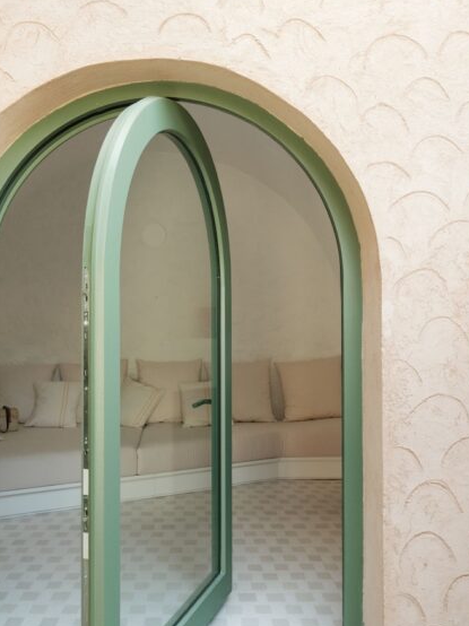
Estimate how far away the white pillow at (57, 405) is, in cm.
444.1
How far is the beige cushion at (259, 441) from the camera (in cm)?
434.4
